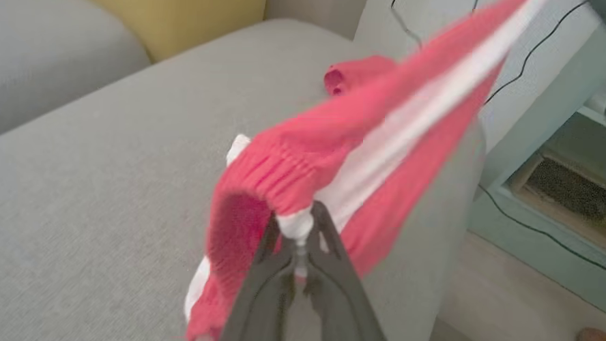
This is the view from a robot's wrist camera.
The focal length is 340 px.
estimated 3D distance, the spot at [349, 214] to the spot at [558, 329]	1039 millimeters.
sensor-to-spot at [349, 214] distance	125 millimeters.
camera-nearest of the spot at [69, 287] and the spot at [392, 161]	The spot at [392, 161].
